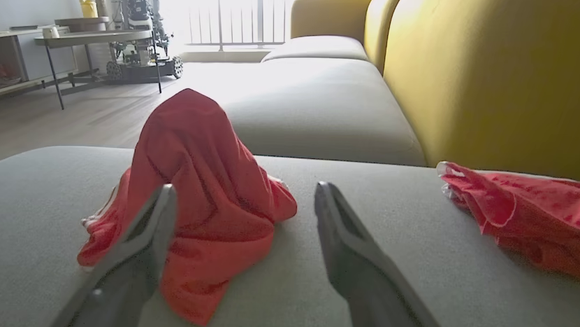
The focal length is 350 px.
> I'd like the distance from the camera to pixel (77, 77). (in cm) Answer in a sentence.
From where the picture was taken, pixel (77, 77) is about 300.5 cm away.
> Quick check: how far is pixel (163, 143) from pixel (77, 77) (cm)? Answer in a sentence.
Measured in 3D, the distance from pixel (163, 143) to pixel (77, 77) is 341.0 cm.
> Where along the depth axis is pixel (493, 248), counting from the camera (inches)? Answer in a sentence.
In this image, the depth of pixel (493, 248) is roughly 13.9 in.
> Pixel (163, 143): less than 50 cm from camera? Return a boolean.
True
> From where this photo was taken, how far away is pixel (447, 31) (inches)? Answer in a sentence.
Relative to the camera, pixel (447, 31) sits at a depth of 29.3 in.
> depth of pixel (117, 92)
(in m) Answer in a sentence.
Pixel (117, 92) sits 2.651 m from the camera.
